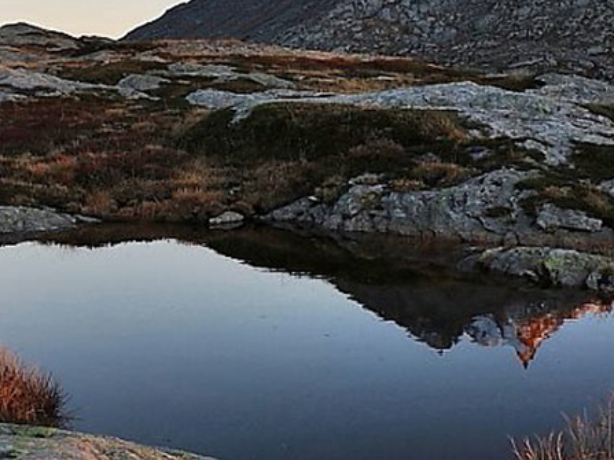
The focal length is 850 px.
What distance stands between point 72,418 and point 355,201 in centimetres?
2192

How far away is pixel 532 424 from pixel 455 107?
3339cm

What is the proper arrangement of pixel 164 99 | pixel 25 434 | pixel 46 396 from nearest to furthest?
pixel 25 434, pixel 46 396, pixel 164 99

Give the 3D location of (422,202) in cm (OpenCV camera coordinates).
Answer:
(445, -106, 3380)

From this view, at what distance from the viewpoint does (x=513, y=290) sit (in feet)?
81.6

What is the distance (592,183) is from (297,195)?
11975 millimetres

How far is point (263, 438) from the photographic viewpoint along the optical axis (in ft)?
46.7

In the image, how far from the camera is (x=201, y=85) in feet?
246

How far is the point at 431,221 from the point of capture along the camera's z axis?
1300 inches

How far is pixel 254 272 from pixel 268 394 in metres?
11.0

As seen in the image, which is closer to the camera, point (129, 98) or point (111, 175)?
point (111, 175)

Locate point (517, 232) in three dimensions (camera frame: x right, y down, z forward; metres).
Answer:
(7.52, 0.11, 31.50)

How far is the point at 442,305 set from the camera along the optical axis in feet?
76.7

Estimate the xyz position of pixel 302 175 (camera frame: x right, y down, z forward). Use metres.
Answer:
(-0.25, -2.52, 39.29)

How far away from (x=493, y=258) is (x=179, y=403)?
566 inches

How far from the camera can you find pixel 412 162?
124ft

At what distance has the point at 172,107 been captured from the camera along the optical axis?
197ft

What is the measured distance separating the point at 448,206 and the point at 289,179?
337 inches

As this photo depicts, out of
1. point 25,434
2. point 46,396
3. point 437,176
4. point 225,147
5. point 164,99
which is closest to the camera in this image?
point 25,434

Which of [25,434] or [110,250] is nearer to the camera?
[25,434]

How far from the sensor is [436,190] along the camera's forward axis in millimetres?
34529

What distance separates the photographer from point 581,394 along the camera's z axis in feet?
54.1
